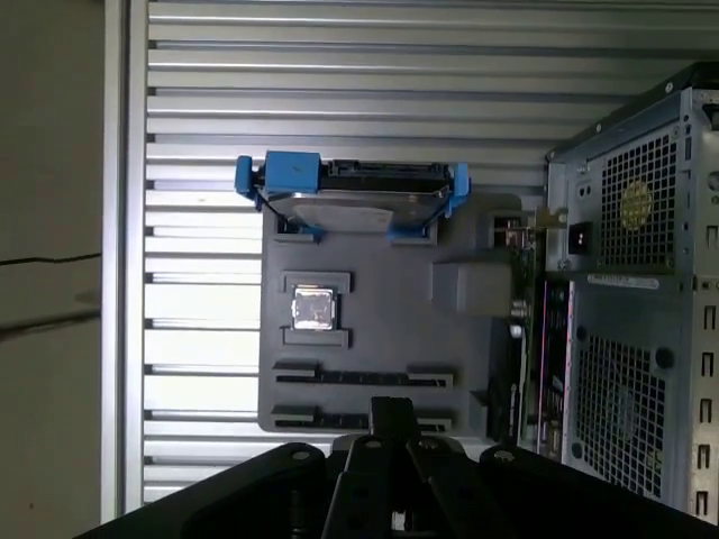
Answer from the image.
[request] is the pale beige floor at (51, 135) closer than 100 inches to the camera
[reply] Yes.
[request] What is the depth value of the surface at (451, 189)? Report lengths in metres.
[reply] The surface at (451, 189) sits about 0.223 metres away.
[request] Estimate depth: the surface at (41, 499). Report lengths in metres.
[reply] I'd estimate 1.216 metres.
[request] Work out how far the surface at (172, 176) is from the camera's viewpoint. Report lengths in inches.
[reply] Somewhere near 14.9 inches.
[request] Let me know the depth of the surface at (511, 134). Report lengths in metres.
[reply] 0.377 metres, roughly.
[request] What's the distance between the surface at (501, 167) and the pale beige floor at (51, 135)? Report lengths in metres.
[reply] Best guess: 1.289 metres.
